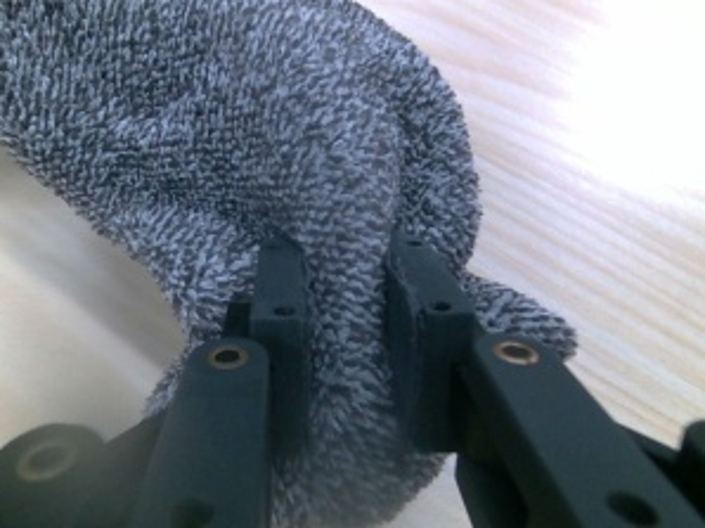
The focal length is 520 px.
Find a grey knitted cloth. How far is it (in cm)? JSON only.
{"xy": [221, 107], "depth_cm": 9.3}
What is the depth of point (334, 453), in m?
0.08
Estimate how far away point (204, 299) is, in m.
0.09
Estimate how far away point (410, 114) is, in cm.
10.2
